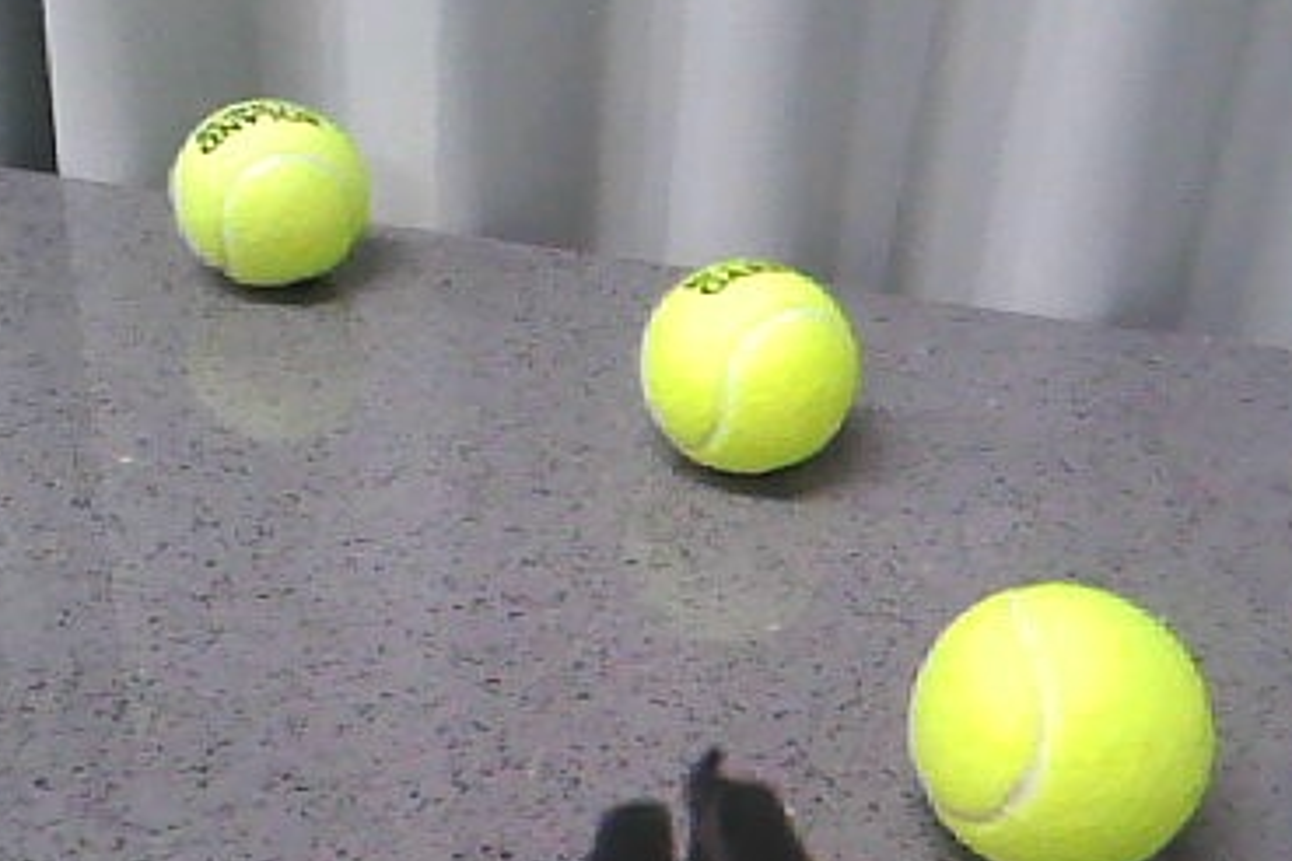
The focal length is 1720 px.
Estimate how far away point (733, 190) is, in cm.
67.1
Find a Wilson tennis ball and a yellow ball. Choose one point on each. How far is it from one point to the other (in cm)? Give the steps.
Wilson tennis ball: at (264, 183), depth: about 59.8 cm
Yellow ball: at (1059, 726), depth: about 36.8 cm
Difference across the image: about 26.9 cm
Depth difference = 59.8 - 36.8 = 23.0 cm
Distance = sqrt(difference across the image^2 + depth difference^2) = sqrt(26.9^2 + 23.0^2) = 35.4 cm
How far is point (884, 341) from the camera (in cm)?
64.1
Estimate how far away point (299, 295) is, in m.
0.64
